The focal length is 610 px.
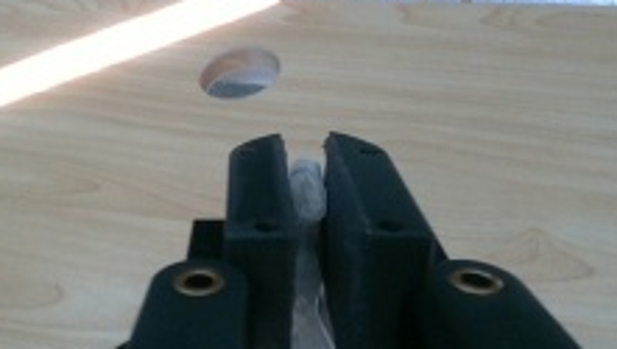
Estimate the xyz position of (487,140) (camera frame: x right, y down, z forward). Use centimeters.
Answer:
(8.4, -1.6, 30.2)

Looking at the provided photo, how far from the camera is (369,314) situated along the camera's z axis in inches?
3.16

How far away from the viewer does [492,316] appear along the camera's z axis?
6.8cm

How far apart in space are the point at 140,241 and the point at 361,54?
17.0 cm

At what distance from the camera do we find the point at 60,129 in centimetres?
34.7

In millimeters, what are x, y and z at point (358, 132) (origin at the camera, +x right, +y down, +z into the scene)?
(25, -22, 317)

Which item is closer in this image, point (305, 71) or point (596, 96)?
point (596, 96)

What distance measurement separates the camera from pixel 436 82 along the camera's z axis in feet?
1.103

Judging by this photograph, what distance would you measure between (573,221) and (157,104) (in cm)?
22.5

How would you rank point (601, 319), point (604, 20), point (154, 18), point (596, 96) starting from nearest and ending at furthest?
1. point (601, 319)
2. point (596, 96)
3. point (604, 20)
4. point (154, 18)

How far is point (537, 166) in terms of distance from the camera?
0.287 metres

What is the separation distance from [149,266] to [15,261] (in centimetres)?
7.0

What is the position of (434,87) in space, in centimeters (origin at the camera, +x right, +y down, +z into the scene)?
(6.6, -4.6, 33.3)

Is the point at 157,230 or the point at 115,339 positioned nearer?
the point at 115,339

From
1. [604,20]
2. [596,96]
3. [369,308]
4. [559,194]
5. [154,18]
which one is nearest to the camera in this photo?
[369,308]

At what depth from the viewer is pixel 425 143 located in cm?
30.5

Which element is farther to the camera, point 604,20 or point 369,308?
point 604,20

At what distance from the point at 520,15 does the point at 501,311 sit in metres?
0.334

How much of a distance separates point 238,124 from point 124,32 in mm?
142

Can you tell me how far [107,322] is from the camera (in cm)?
25.4

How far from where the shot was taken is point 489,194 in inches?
10.99

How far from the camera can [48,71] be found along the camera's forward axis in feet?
1.288

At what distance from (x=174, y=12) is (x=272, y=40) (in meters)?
0.089
